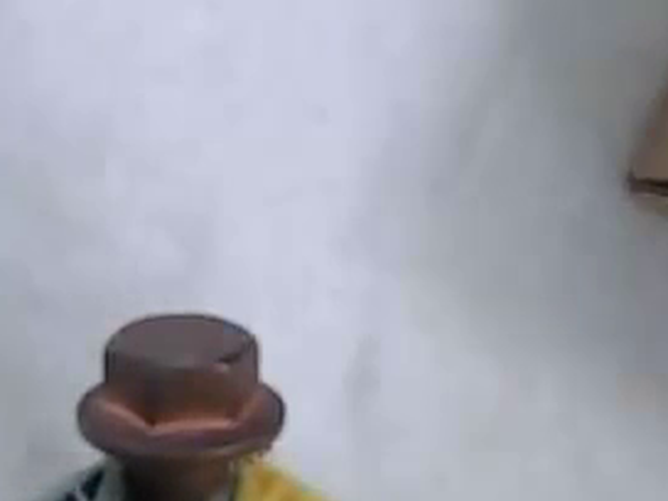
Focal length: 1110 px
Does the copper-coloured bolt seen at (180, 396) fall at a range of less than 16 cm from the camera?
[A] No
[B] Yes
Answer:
B
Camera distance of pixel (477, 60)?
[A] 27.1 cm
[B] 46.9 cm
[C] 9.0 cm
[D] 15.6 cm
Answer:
D
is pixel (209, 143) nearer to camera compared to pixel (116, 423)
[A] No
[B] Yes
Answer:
A
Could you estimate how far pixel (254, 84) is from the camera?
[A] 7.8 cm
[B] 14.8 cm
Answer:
B
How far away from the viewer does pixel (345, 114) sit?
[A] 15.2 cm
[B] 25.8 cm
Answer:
A
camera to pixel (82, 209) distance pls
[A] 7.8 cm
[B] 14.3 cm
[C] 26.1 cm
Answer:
B
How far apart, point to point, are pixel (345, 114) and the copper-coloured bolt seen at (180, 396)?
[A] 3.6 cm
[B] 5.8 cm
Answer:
B
